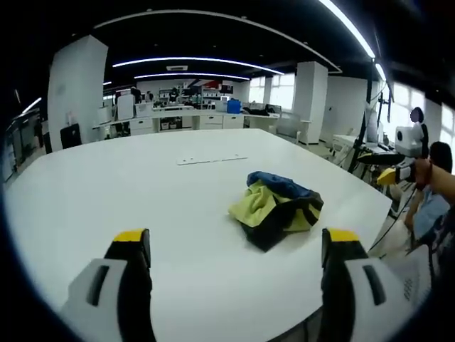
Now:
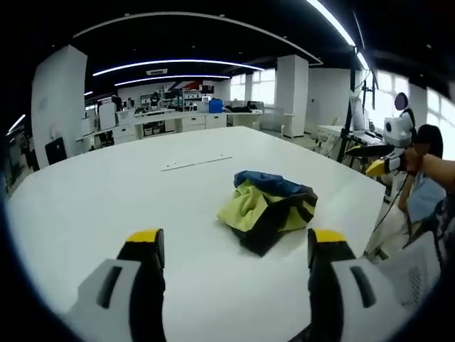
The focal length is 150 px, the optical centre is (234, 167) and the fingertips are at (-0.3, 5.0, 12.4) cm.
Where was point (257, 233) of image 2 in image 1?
[263, 230]
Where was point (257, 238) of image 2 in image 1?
[263, 235]
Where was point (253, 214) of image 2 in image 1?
[262, 212]
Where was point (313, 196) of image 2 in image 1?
[320, 200]
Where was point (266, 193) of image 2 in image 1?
[276, 194]
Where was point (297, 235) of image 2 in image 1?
[300, 236]
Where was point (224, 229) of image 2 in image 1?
[233, 224]
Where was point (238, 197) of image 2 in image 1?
[249, 195]
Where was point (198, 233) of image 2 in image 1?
[208, 226]
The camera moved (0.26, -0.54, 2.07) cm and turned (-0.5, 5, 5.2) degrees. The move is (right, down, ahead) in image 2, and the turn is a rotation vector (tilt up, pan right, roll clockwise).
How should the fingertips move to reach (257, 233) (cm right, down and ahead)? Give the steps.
Same point in image 1: (263, 230)
Lens distortion: small
Without the rotation = (263, 230) rotated by (0.5, -5, -5.2) degrees = (255, 225)
Shift in y = 225 - 233 = -8 px, too small to triangulate
Depth by eye ≈ 24.9 cm
Right of the camera ≈ 4.2 cm
Down from the camera ≈ 11.8 cm
From the fingertips = (right, down, depth) - fingertips = (4.2, 11.8, 24.9) - (-0.3, 5.0, 12.4) = (4.5, 6.8, 12.5) cm
Between the fingers? no
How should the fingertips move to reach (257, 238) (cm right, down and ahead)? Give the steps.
Same point in image 1: (263, 235)
Lens distortion: small
Without the rotation = (263, 235) rotated by (0.5, -5, -5.2) degrees = (255, 230)
Shift in y = 230 - 238 = -8 px, too small to triangulate
Depth by eye ≈ 24.7 cm
Right of the camera ≈ 4.3 cm
Down from the camera ≈ 12.6 cm
From the fingertips = (right, down, depth) - fingertips = (4.3, 12.6, 24.7) - (-0.3, 5.0, 12.4) = (4.6, 7.6, 12.3) cm
Between the fingers? no
